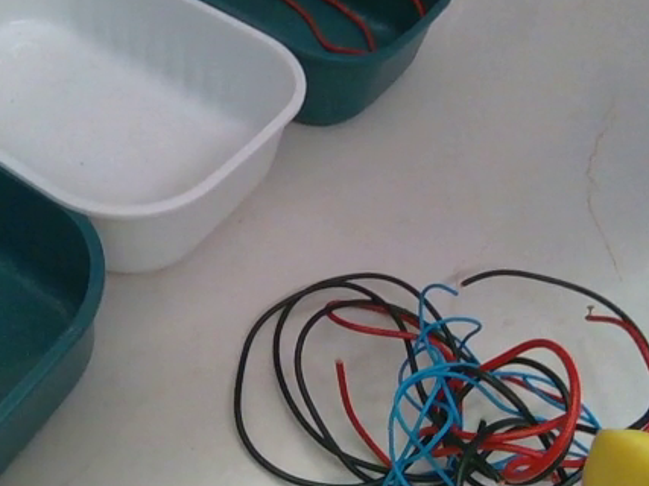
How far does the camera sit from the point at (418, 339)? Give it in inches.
11.2 inches
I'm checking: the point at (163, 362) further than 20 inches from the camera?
nope
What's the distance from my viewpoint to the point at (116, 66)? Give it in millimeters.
390 millimeters
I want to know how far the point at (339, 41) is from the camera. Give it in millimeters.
455 millimeters
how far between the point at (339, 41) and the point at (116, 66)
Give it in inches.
6.6 inches
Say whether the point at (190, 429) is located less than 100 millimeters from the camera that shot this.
nope
